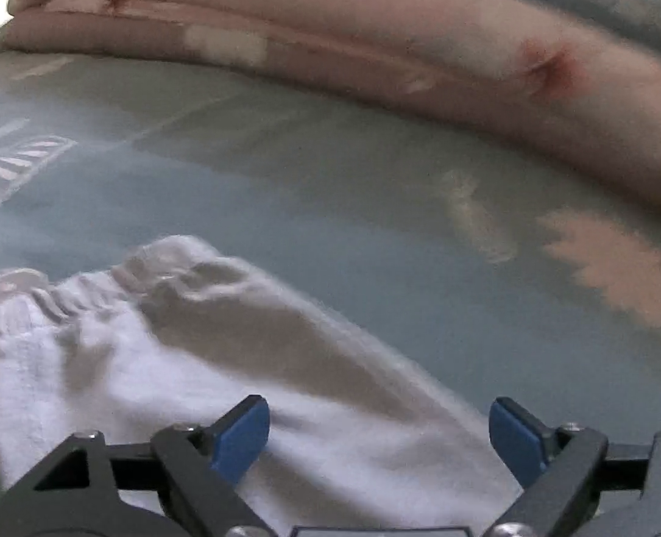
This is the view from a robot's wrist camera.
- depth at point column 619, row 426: 17.1 cm.
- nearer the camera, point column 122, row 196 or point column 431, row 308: Point column 431, row 308.
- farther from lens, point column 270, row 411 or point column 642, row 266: Point column 642, row 266.
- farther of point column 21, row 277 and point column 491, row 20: Point column 491, row 20.
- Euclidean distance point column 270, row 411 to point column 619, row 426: 15.8 cm.
